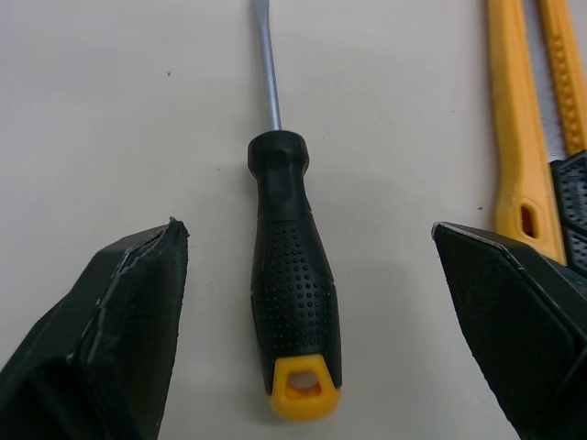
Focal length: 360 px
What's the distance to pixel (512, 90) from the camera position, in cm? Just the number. 13.9
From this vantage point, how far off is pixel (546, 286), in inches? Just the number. 2.4
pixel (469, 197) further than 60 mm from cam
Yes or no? yes
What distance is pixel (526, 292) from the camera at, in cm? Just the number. 6.3
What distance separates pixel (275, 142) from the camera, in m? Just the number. 0.123
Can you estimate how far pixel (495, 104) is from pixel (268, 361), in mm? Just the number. 129
